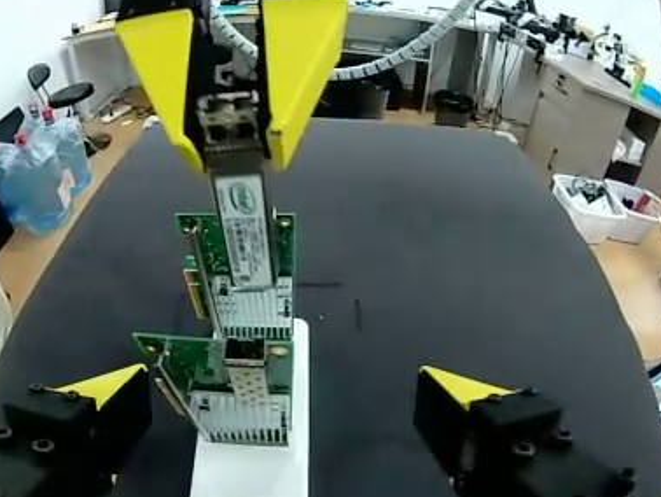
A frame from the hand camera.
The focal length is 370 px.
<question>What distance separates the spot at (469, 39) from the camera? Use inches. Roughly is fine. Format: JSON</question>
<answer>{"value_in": 88}</answer>
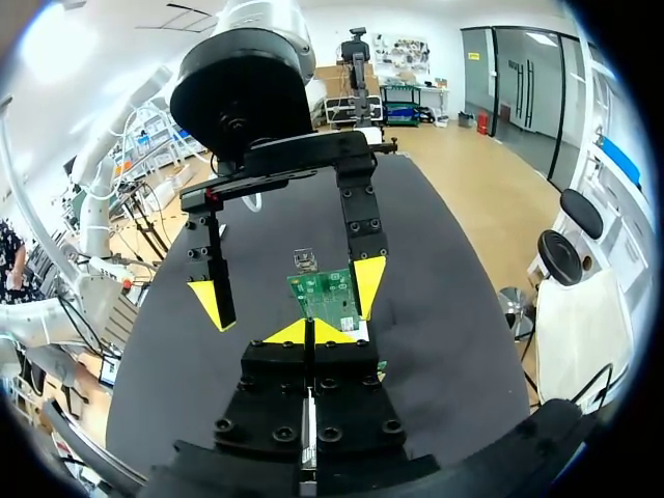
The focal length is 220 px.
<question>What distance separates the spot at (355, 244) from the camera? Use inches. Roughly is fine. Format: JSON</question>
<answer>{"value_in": 5}</answer>
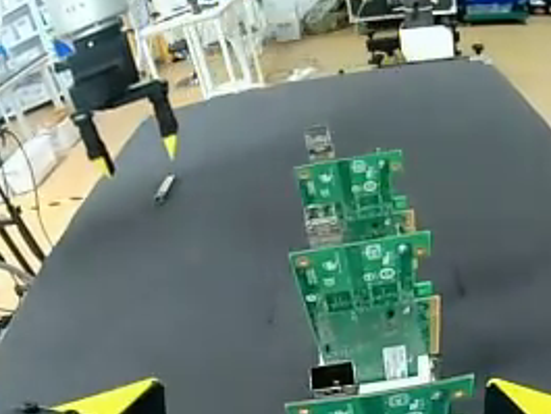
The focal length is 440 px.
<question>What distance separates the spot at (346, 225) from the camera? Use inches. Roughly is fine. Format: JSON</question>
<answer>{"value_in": 11}</answer>
